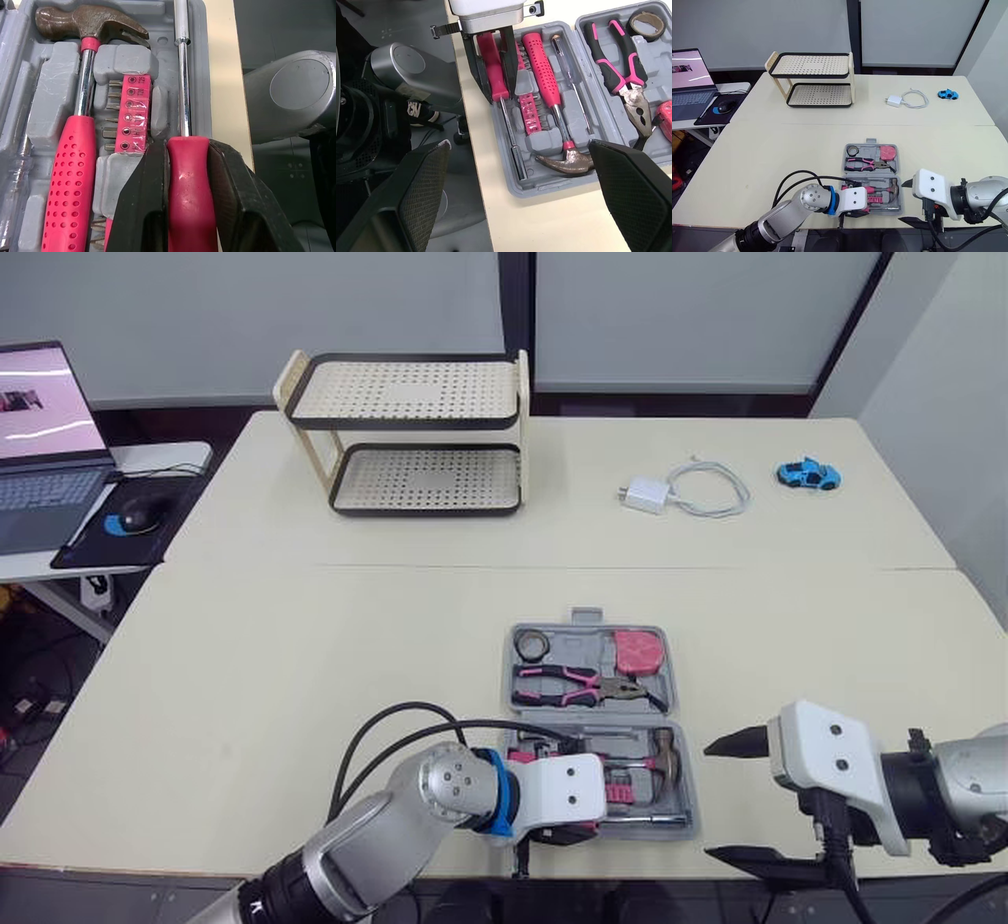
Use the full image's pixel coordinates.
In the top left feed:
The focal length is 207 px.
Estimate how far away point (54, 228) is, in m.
0.09
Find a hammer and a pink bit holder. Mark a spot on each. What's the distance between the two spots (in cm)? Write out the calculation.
Hammer: pixel (79, 158), depth ≈ 10.3 cm
Pink bit holder: pixel (130, 112), depth ≈ 11.2 cm
Difference in the image plane ≈ 3.4 cm
Depth difference = 11.2 - 10.3 = 0.9 cm
Distance = sqrt(difference in the image plane^2 + depth difference^2) = sqrt(3.4^2 + 0.9^2) = 3.5 cm
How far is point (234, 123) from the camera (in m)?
0.13
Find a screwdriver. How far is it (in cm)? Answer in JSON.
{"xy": [183, 78], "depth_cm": 11.1}
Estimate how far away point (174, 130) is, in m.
0.11
